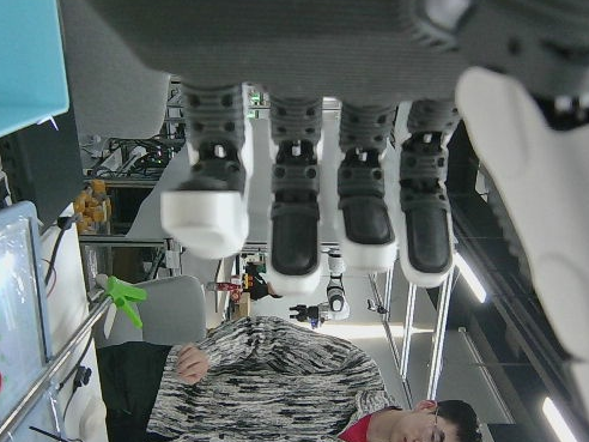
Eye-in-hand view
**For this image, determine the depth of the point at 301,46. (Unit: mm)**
89 mm.

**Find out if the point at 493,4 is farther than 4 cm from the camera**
Yes

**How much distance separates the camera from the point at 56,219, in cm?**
I'd say 104.0 cm.

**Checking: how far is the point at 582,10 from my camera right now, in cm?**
I'd say 6.5 cm.

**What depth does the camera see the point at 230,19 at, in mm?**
It's about 85 mm away.

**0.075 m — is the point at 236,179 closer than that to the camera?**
No

